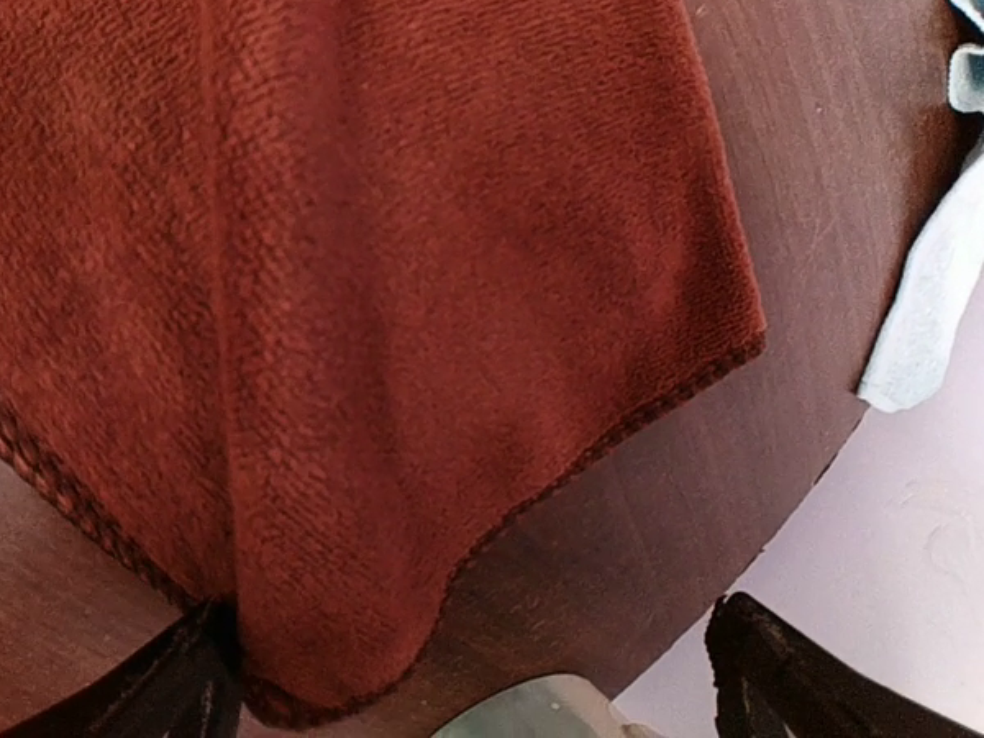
Prompt: Where is the cloth at (325,246) relative to my fingertips, in my own frame? Reply in plain English.
Response: Measured from the fingertips in the gripper frame, the cloth at (325,246) lies 0.8 inches left, 2.7 inches up and 0.4 inches forward.

